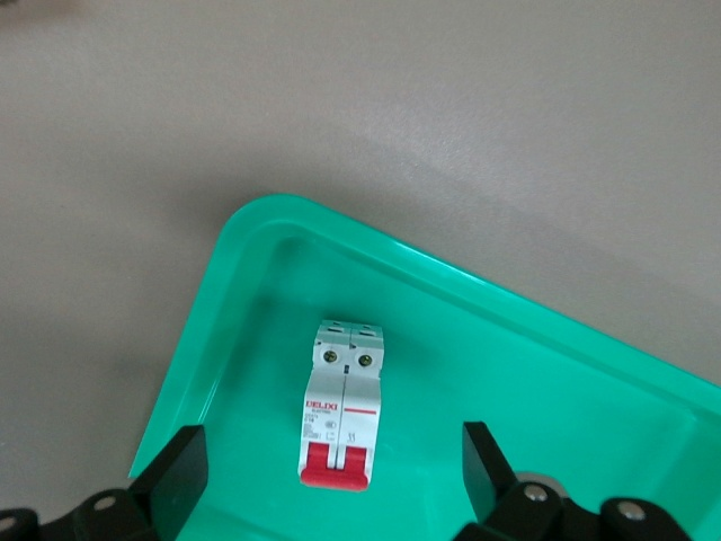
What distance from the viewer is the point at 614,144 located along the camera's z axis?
9.31 inches

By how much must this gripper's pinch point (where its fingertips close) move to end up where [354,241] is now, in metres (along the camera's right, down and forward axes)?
(0.006, -0.075, 0.061)

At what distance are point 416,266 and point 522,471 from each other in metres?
0.150

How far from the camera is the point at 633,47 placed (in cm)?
22.6

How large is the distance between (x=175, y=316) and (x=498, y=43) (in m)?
0.237

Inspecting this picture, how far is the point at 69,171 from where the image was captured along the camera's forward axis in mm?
244

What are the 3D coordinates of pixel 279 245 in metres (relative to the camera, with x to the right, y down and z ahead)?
(-0.047, -0.015, 0.247)

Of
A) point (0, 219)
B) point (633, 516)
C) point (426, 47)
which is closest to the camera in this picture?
point (633, 516)

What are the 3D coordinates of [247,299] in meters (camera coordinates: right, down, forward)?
(-0.067, 0.016, 0.252)

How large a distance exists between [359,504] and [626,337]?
7.78 inches

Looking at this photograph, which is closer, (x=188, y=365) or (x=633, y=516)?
(x=633, y=516)

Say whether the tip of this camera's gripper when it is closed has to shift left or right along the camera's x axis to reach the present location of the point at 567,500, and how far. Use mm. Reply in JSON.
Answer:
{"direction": "right", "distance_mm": 61}

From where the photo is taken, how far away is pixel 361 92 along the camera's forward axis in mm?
233

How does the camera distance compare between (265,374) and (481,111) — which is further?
(265,374)

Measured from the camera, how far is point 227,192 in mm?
245

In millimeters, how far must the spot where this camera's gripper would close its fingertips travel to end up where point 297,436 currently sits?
123

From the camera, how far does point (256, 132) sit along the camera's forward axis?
0.781 feet

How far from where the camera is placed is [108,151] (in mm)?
241

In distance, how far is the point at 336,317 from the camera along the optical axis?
10.17 inches

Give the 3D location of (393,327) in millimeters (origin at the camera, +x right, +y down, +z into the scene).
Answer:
(18, 33, 259)

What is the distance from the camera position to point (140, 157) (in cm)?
24.2

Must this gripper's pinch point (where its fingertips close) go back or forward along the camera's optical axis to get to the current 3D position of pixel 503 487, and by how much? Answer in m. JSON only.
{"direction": "back", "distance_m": 0.051}

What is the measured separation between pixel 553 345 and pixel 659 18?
182mm

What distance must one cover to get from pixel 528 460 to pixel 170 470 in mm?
231

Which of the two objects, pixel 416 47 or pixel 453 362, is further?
pixel 453 362

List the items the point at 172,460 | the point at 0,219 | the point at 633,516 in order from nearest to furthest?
the point at 633,516, the point at 172,460, the point at 0,219

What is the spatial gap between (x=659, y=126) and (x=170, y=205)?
27.4 cm
